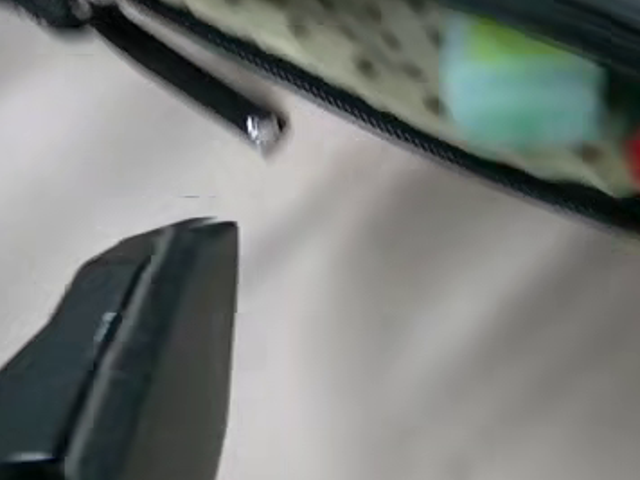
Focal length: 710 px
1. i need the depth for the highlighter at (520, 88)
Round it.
About 10 centimetres from the camera.
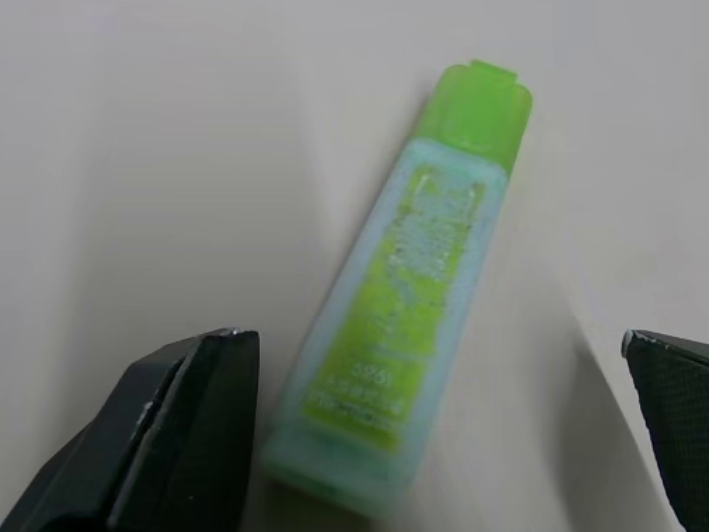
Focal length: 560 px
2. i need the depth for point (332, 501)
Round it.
About 9 centimetres from the camera.
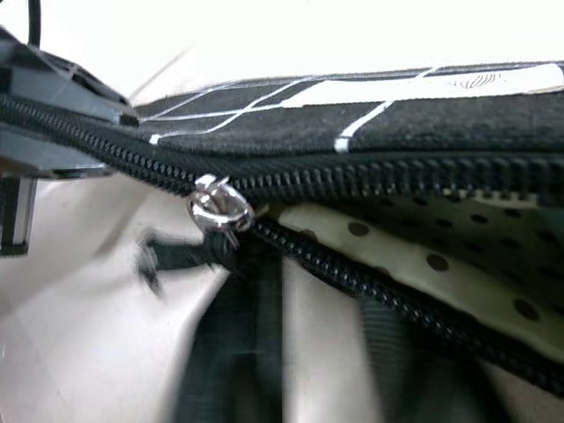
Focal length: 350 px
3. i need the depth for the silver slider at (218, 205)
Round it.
About 7 centimetres from the camera.
